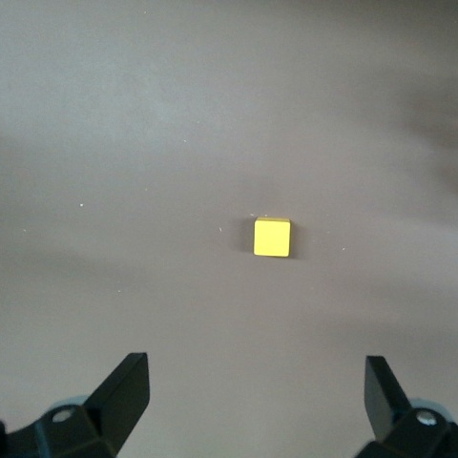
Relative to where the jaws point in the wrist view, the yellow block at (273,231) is 16 millimetres up.
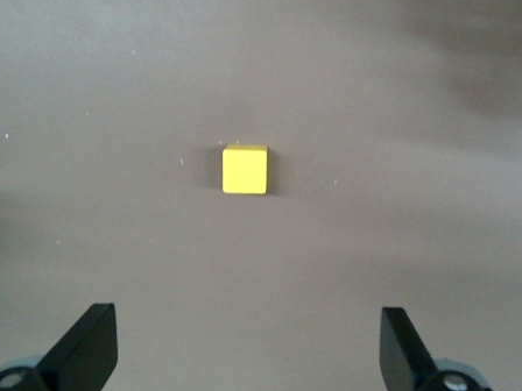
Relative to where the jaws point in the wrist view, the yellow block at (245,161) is 11 millimetres up.
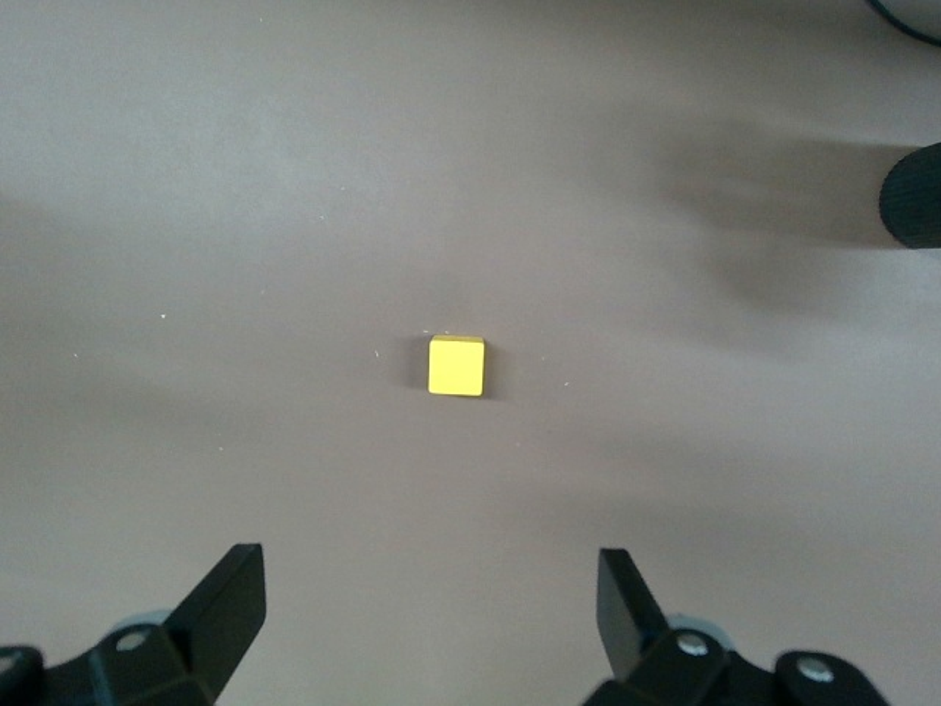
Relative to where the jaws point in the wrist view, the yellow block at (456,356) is 16 millimetres up.
